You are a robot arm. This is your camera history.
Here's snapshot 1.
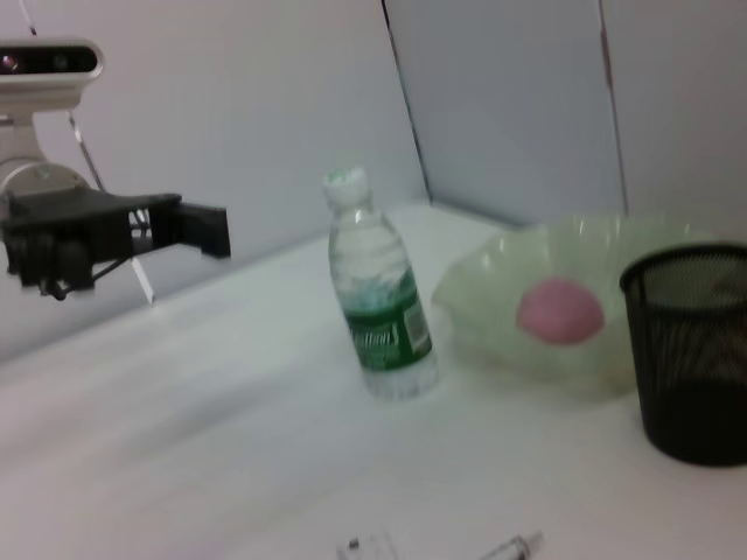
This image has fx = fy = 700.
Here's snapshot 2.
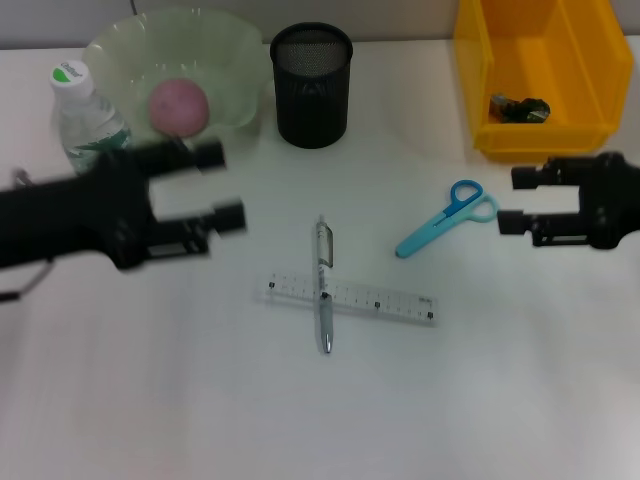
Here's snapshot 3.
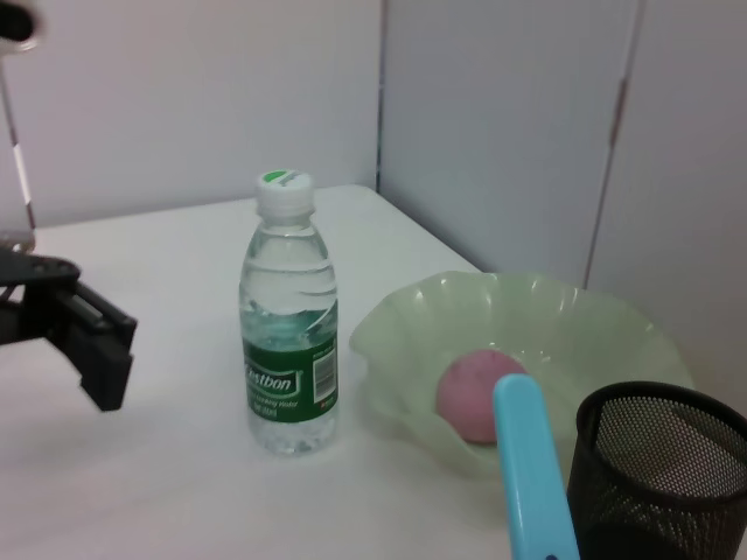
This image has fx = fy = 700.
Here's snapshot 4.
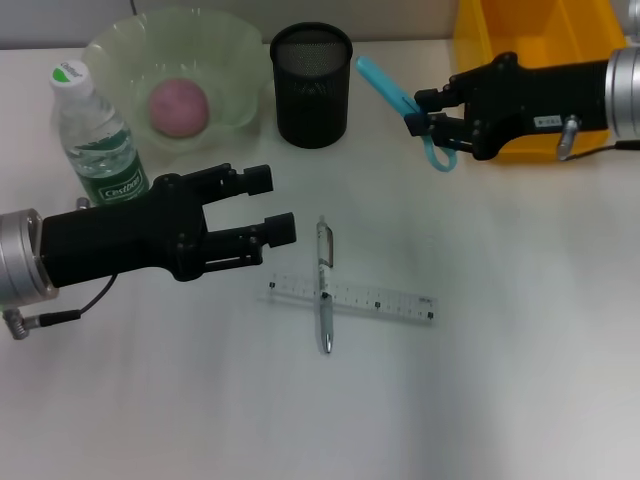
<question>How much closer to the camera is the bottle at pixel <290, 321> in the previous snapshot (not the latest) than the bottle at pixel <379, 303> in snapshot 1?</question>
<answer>94 mm.</answer>
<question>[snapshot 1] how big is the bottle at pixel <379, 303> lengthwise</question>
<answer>178 mm.</answer>
